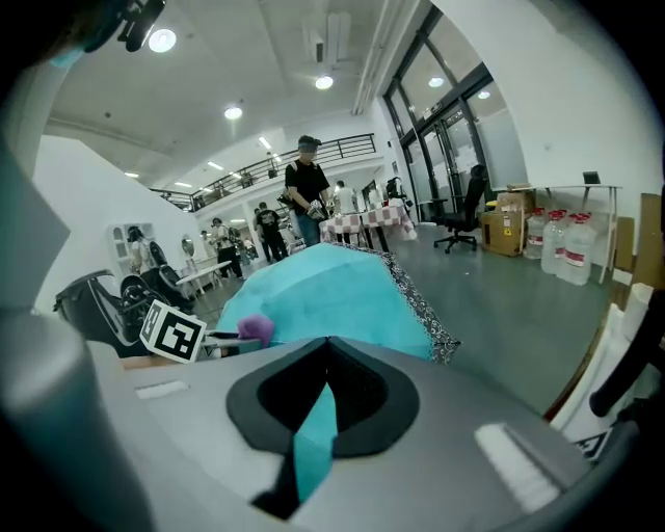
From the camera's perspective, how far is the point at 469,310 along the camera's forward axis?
0.89 meters

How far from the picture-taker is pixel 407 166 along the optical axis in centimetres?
429.0

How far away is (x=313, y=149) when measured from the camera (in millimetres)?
1553

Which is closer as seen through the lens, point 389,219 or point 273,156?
point 389,219

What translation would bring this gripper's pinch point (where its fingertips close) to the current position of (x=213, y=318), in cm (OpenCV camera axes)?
(-158.0, 76.0, 170.0)

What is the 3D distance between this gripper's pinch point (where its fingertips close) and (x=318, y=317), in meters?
0.25

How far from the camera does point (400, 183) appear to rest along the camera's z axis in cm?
442.9

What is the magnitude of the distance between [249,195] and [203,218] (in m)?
2.38

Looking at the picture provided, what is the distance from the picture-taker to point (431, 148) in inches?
119.90

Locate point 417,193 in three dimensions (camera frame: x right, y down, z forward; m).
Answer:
(2.791, -2.082, 4.396)

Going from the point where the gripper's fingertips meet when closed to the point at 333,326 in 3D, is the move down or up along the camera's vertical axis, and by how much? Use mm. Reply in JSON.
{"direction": "down", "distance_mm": 91}

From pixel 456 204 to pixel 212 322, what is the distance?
507.5 cm

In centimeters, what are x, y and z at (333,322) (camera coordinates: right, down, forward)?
(0.9, 13.7, 32.7)

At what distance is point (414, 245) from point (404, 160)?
334.7 cm

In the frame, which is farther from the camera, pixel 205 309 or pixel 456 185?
pixel 456 185

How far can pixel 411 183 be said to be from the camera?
4.43 meters

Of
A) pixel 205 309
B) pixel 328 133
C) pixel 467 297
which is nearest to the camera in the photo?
pixel 467 297

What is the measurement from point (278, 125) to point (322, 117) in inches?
68.38

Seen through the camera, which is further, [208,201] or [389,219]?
[208,201]

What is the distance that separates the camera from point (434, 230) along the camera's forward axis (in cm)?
344.0

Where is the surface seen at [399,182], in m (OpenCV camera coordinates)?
(2.239, -2.453, 4.468)

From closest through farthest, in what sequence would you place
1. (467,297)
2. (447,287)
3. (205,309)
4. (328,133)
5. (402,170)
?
(467,297)
(447,287)
(205,309)
(402,170)
(328,133)

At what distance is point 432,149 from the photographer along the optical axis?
302.7cm

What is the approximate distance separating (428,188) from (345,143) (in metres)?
3.53

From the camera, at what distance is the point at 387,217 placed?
4.256 ft

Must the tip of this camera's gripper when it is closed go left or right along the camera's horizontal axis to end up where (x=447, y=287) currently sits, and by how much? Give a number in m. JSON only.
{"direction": "right", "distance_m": 1.113}

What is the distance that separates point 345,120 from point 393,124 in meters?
2.08
